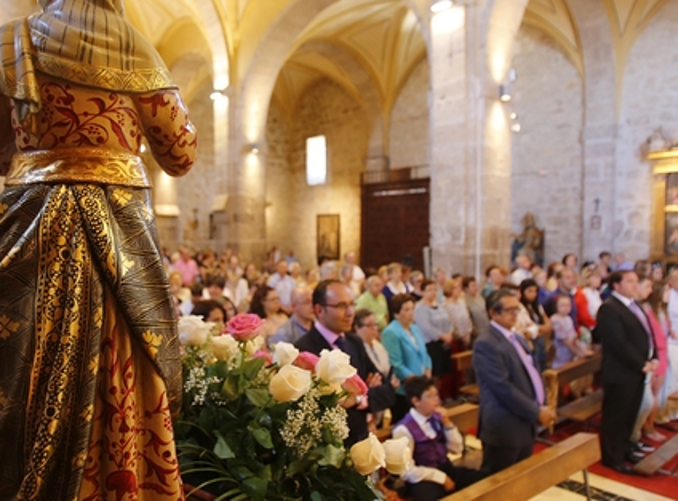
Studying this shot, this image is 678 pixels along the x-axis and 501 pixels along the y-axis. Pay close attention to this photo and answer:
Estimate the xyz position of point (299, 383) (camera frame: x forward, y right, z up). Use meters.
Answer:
(1.56, -0.12, -0.41)

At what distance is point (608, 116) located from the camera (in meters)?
13.4

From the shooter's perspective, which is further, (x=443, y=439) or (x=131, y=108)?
(x=443, y=439)

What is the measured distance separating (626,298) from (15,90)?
17.5 ft

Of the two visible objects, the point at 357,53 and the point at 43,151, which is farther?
the point at 357,53

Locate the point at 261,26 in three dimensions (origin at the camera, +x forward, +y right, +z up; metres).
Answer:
(12.23, -1.86, 5.26)

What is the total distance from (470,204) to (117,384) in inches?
309

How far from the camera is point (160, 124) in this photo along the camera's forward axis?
1337mm

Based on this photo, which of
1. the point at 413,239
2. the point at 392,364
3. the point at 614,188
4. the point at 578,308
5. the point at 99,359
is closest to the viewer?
the point at 99,359

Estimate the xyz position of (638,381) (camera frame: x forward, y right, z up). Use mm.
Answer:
(5051, 2817, -1247)

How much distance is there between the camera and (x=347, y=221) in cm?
1965

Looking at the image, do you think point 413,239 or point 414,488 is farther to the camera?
point 413,239

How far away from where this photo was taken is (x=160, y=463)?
121 cm

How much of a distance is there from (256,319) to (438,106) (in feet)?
24.2

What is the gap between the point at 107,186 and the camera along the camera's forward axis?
1.23 metres

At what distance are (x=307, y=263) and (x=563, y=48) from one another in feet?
38.0

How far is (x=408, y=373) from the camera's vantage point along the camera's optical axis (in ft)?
16.1

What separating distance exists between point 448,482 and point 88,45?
11.3 ft

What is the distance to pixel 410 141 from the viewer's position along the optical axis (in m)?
18.0

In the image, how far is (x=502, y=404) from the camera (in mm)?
3635

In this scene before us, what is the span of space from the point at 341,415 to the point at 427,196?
1566 centimetres

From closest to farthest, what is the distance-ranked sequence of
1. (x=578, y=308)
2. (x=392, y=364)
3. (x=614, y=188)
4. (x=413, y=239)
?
(x=392, y=364) < (x=578, y=308) < (x=614, y=188) < (x=413, y=239)

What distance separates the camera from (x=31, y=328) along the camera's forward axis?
3.69ft
